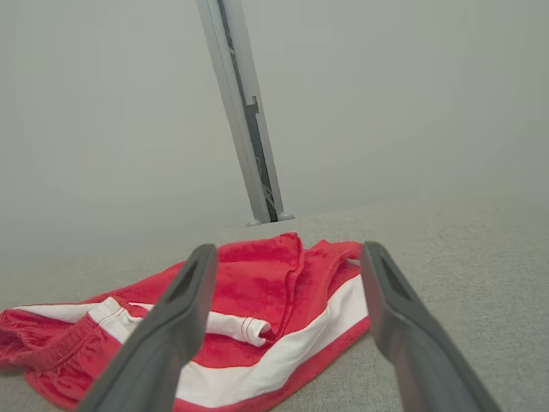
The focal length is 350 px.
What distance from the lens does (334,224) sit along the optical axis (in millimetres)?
466

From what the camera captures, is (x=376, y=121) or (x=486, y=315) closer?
(x=486, y=315)

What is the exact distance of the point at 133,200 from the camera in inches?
29.33

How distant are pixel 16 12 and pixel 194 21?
31.7cm

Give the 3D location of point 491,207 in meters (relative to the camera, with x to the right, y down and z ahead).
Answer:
(0.264, 0.002, 0.421)

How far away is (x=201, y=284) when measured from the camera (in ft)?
0.292

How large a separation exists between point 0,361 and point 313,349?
0.852 feet

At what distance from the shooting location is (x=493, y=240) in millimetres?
356

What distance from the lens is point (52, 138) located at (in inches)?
27.38

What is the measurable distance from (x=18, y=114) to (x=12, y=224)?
25.6 centimetres

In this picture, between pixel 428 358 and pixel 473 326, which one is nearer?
pixel 428 358

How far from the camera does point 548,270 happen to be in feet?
0.987

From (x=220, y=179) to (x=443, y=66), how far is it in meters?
0.464

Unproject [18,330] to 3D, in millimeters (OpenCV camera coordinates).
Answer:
(-214, 104, 297)

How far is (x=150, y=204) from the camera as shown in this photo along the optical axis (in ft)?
2.453

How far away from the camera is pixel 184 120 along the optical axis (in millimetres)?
669

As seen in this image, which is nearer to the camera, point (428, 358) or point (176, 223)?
point (428, 358)
